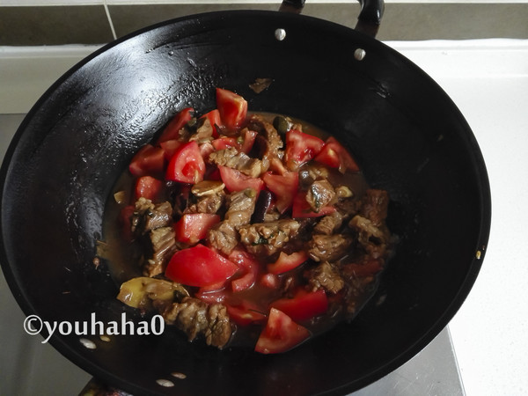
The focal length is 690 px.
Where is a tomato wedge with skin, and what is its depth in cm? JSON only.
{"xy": [199, 267], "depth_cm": 46.2}
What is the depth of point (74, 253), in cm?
46.5
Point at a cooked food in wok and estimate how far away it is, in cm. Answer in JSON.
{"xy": [245, 228], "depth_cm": 48.1}
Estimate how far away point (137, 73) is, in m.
0.50
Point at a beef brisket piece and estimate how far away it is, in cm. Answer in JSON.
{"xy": [201, 320], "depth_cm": 45.0}
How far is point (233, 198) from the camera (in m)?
0.49
